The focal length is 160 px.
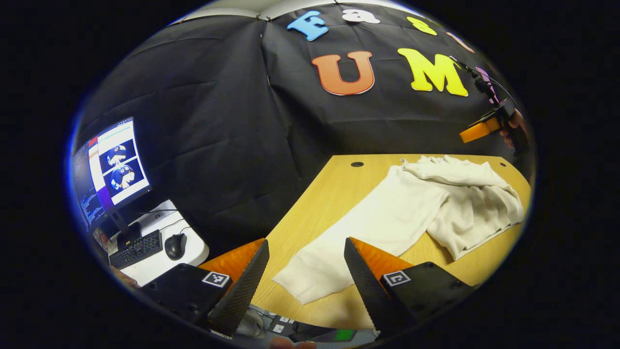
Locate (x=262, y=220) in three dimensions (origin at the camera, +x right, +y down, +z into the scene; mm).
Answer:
(-257, 268, 786)

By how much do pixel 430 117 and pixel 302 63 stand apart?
693 millimetres

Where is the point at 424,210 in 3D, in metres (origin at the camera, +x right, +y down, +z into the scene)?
(0.231, 0.076, 0.242)

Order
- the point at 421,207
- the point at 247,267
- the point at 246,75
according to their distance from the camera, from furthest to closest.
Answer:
the point at 246,75 → the point at 421,207 → the point at 247,267

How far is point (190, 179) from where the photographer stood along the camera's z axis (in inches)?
21.35

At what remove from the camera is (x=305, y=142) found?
0.789m

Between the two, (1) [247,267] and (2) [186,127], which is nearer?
(1) [247,267]

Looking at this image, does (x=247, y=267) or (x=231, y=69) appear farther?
(x=231, y=69)

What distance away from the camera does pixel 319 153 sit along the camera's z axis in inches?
31.57

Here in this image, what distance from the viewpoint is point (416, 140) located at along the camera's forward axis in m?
0.577

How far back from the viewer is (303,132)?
76.6 centimetres

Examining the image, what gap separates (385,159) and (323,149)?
1.072 feet

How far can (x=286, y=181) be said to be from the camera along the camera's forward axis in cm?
82.8

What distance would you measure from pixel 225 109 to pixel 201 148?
0.750ft

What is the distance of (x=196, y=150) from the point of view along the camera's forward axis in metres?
0.539

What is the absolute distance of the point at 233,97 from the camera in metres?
0.577

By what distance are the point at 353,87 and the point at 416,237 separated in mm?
707
